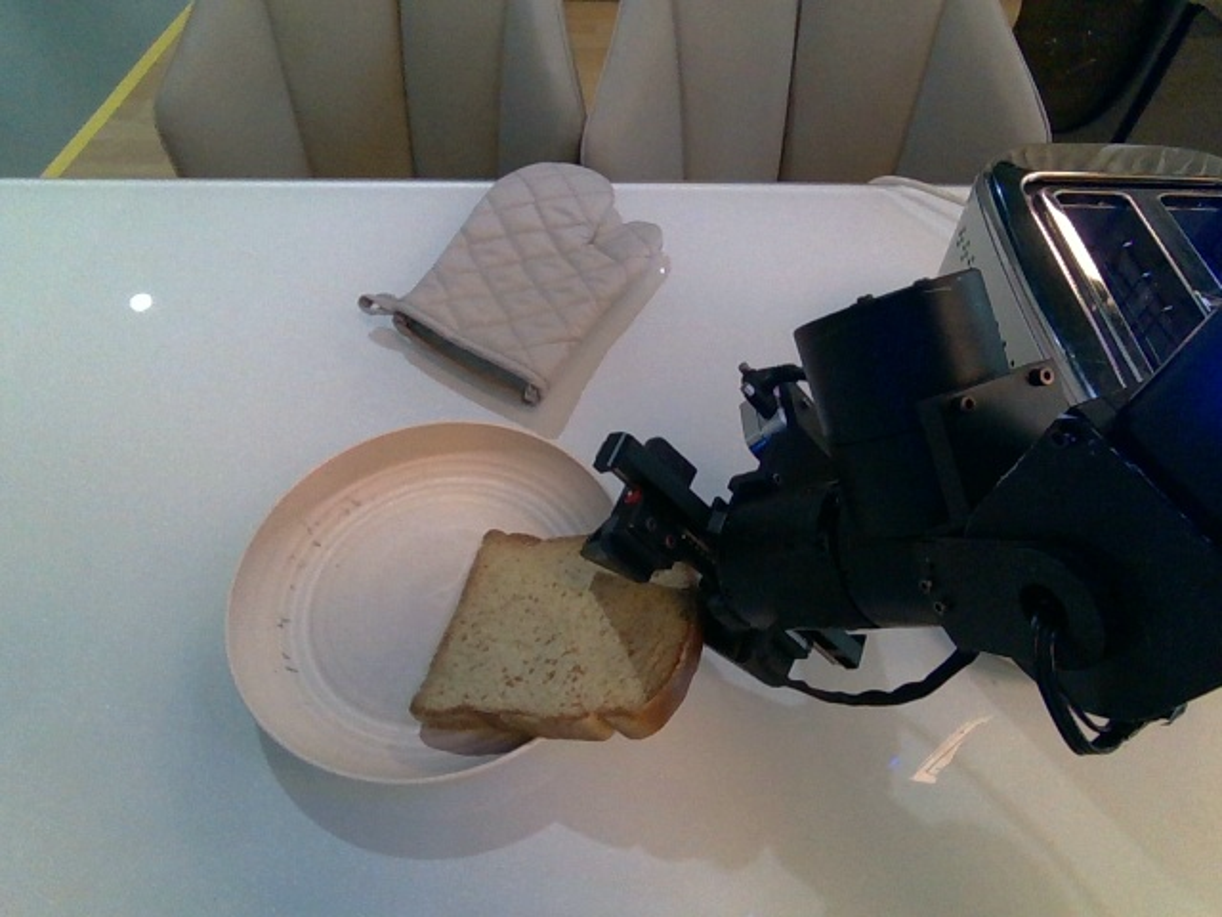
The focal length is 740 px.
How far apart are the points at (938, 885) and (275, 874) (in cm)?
32.9
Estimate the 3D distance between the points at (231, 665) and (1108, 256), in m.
0.517
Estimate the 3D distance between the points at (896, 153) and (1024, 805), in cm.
72.0
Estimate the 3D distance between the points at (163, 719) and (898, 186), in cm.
76.1
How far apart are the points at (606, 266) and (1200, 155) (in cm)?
39.2
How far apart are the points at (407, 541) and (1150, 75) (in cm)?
187.6
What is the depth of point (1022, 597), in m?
0.189
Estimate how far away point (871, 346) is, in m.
0.224
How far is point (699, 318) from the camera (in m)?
0.654
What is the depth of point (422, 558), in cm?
45.9
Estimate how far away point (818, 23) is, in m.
0.845
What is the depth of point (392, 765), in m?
0.383
